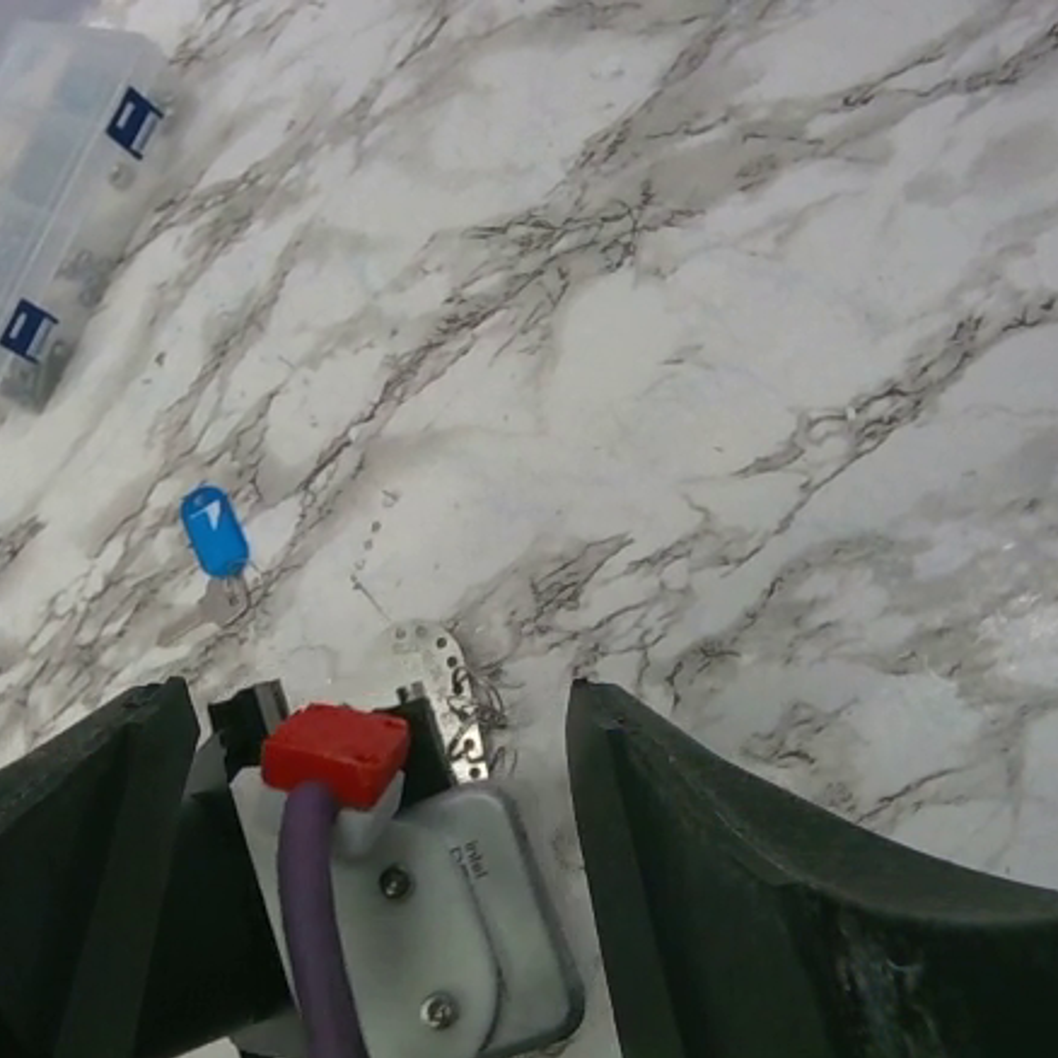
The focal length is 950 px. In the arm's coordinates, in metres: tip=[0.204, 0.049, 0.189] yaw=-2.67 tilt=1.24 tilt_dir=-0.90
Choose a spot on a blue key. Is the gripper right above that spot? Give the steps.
Blue key: pixel (216, 532)
Going straight down, the gripper lands at: (371, 710)
Gap right in the picture ≈ -0.191 m
Gap up in the picture ≈ 0.125 m
Picture right, in the arm's axes = (cos(yaw), sin(yaw)) = (cos(-2.67), sin(-2.67)) = (-0.891, -0.454)
Picture up, in the arm's axes = (-sin(yaw), cos(yaw)) = (0.454, -0.891)
Move = gap right * picture right + gap up * picture up = -0.191 * (-0.891, -0.454) + 0.125 * (0.454, -0.891) = (0.227, -0.025) m
New position = tip + move = (0.204, 0.049) + (0.227, -0.025) = (0.431, 0.024) m
Length of the move = sqrt(0.227^2 + (-0.025)^2) = 0.228 m
Lined up (within 0.02 m)? 0.228 >= 0.02, so no
